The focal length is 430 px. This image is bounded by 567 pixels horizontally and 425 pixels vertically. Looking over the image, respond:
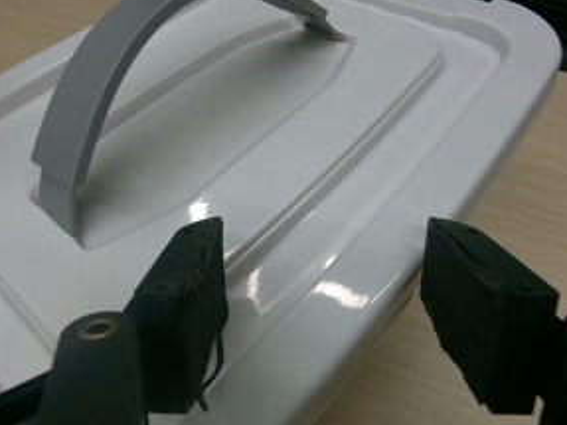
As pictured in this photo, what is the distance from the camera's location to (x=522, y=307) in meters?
0.067

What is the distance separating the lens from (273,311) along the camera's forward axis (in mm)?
95

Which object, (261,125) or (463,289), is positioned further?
(261,125)

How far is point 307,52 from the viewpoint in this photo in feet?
0.618

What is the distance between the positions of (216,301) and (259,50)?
0.473 ft

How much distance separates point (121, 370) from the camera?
5.3 cm

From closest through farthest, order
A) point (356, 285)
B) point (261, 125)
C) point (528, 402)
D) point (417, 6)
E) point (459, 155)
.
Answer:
point (528, 402), point (356, 285), point (459, 155), point (261, 125), point (417, 6)

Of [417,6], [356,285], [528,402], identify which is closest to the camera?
[528,402]

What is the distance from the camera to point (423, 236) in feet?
0.324

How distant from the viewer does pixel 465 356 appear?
78 millimetres

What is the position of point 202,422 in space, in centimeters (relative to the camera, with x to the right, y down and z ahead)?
(-1.5, 3.9, 7.8)

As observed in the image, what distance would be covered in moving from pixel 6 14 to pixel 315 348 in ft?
1.840

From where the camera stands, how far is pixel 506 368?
0.070 meters

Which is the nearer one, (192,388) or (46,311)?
(192,388)

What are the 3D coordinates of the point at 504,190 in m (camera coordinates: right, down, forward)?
(0.148, -0.015, 0.287)

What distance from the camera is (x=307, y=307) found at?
3.59 inches

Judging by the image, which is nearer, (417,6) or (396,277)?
(396,277)

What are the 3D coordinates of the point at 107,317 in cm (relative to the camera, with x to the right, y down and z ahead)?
(-2.6, 1.5, 6.2)

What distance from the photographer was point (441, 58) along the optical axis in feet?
0.574

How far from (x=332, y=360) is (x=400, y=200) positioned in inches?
1.77

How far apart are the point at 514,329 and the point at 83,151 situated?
10.4cm

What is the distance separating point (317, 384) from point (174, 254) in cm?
3.7

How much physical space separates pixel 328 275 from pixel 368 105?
0.274 feet
